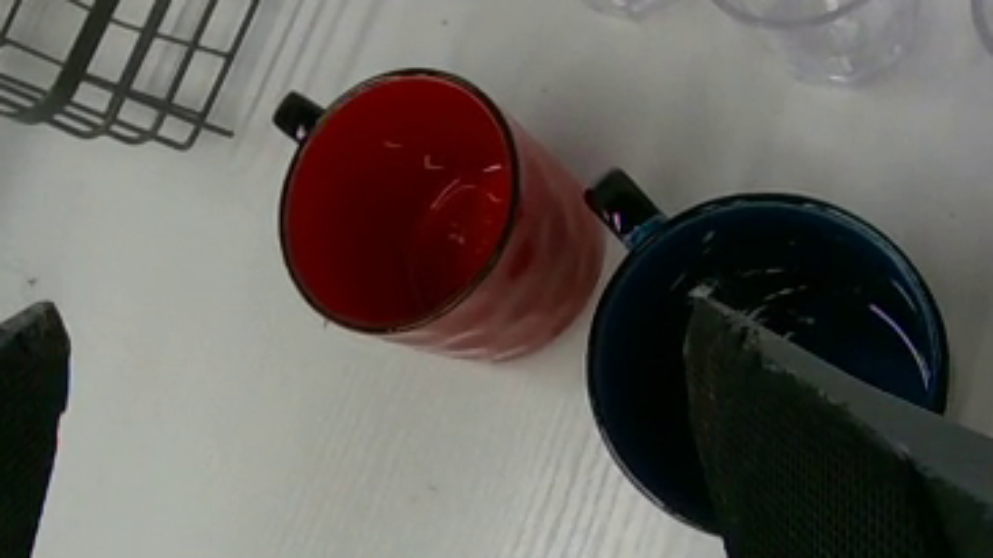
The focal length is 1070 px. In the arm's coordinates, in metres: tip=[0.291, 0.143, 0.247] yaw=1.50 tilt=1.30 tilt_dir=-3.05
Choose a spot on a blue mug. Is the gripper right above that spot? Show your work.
Blue mug: at (793, 262)
Going straight down, the gripper lands at: (755, 490)
Offset right in the image ≈ 0.030 m
Offset up in the image ≈ 0.054 m
Image right, in the arm's axes = (cos(yaw), sin(yaw)) = (cos(1.50), sin(1.50)) = (0.071, 0.997)
Image up, in the arm's axes = (-sin(yaw), cos(yaw)) = (-0.997, 0.071)
Move = offset right × image right + offset up × image up = 0.030 × (0.071, 0.997) + 0.054 × (-0.997, 0.071) = (-0.052, 0.034) m
Target = tip + move = (0.291, 0.143) + (-0.052, 0.034) = (0.239, 0.177) m
Distance to move = √((-0.052)² + 0.034²) = 0.062 m
Lined up (within 0.02 m)? 0.062 ≥ 0.02, so no
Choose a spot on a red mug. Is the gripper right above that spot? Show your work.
Red mug: at (436, 232)
Going straight down, the gripper lands at: (755, 490)
Offset right in the image ≈ -0.104 m
Offset up in the image ≈ 0.102 m
Image right, in the arm's axes = (cos(yaw), sin(yaw)) = (cos(1.50), sin(1.50)) = (0.071, 0.997)
Image up, in the arm's axes = (-sin(yaw), cos(yaw)) = (-0.997, 0.071)
Move = offset right × image right + offset up × image up = -0.104 × (0.071, 0.997) + 0.102 × (-0.997, 0.071) = (-0.109, -0.096) m
Target = tip + move = (0.291, 0.143) + (-0.109, -0.096) = (0.182, 0.047) m
Distance to move = √((-0.109)² + (-0.096)²) = 0.145 m
Lined up (within 0.02 m)? 0.145 ≥ 0.02, so no
